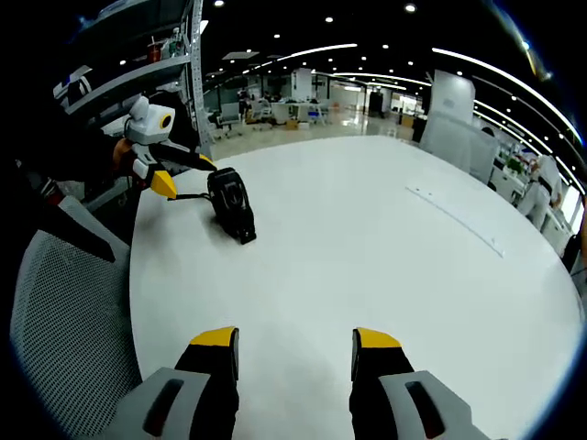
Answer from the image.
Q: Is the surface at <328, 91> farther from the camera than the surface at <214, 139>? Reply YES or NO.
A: YES
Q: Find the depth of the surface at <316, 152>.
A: The surface at <316, 152> appears at a camera distance of 56.2 centimetres.
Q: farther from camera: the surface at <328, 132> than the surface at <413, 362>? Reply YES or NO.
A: YES
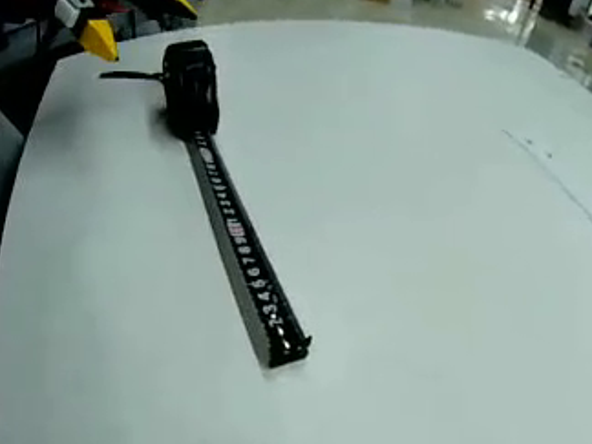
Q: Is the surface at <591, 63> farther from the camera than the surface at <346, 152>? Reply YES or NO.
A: YES
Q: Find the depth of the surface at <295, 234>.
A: The surface at <295, 234> appears at a camera distance of 28.6 centimetres.
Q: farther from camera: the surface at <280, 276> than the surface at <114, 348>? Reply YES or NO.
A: YES
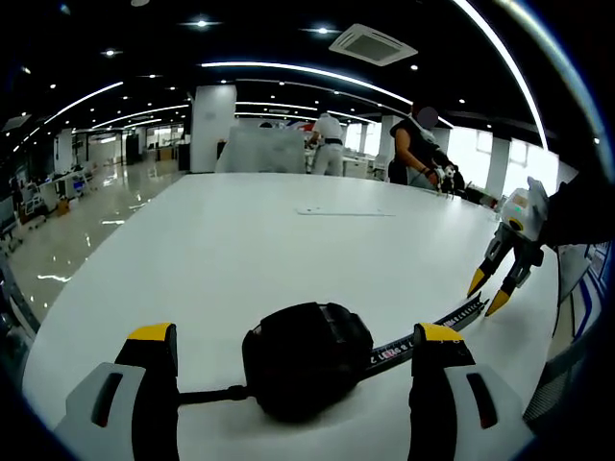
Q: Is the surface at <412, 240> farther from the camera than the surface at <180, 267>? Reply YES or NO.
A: YES
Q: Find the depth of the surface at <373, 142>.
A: The surface at <373, 142> appears at a camera distance of 565.0 centimetres.
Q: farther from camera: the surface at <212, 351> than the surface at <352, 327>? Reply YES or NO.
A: YES
